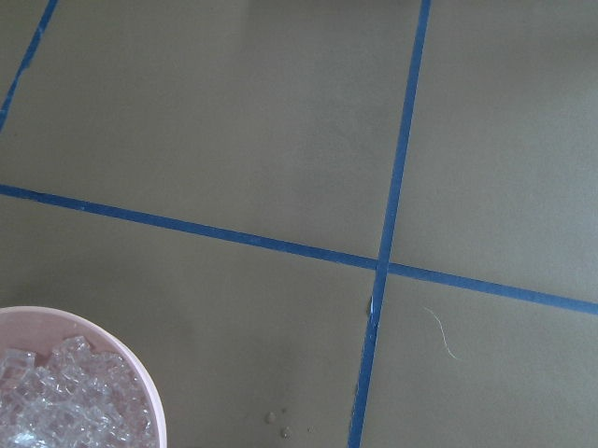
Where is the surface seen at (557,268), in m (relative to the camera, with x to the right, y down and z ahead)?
(0.238, 0.042, 0.399)

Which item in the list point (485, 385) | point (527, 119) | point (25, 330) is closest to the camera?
point (25, 330)

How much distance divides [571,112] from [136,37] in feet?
1.511

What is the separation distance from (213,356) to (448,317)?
0.211 meters

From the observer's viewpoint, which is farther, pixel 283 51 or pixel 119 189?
pixel 283 51

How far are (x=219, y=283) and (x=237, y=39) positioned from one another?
260 mm

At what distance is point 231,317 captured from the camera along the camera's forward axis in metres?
0.387

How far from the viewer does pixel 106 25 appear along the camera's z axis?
0.466 m

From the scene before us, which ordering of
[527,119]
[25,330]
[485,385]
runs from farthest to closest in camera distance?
[527,119] → [485,385] → [25,330]

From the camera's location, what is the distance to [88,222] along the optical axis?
0.409m

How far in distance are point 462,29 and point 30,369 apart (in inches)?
20.58

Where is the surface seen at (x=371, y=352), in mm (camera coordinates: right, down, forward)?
(63, 114, 380)

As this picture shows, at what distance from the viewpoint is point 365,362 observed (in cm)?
37.8

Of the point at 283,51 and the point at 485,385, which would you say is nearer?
the point at 485,385

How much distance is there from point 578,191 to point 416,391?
24.9 cm

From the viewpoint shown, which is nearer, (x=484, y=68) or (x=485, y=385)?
(x=485, y=385)

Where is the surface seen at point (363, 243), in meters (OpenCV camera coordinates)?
(0.060, 0.019, 0.405)

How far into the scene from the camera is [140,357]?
1.241 feet

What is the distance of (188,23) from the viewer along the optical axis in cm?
46.7

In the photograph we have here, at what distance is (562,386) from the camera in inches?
14.70

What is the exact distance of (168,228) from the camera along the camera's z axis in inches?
16.06

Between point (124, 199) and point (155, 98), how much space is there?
4.35 inches

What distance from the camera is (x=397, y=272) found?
398mm
